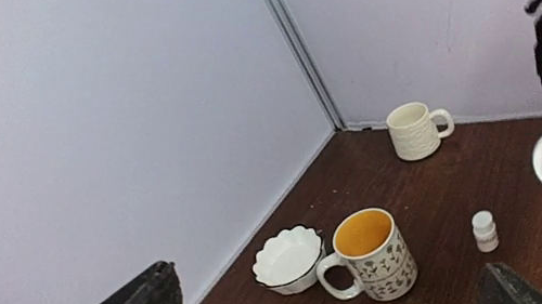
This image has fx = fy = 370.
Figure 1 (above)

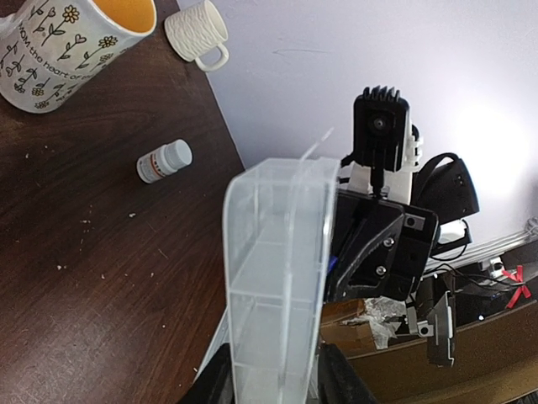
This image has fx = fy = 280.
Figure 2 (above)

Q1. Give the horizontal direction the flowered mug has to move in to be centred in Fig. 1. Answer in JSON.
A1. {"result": "left"}

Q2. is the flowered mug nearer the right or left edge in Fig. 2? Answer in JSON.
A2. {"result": "left"}

